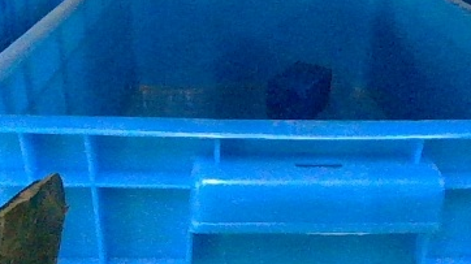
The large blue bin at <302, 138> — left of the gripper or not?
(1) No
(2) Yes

(1) No

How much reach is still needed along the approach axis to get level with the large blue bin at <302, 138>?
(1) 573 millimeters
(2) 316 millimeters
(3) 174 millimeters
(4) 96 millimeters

(4) 96 millimeters

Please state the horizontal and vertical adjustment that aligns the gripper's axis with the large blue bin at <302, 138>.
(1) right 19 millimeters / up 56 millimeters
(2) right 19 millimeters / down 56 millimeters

(2) right 19 millimeters / down 56 millimeters

